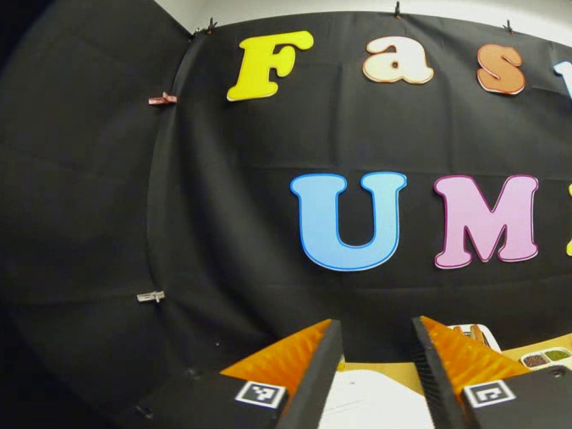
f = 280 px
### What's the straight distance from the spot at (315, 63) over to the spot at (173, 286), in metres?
It comes to 0.98 metres.

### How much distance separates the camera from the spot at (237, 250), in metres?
It's 0.84 metres away.

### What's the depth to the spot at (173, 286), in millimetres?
Looks like 884 millimetres.

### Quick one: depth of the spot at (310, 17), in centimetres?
I'd estimate 79 centimetres.

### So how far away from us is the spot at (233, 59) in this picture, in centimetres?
I'd say 86 centimetres.

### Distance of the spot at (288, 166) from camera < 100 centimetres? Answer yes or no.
yes

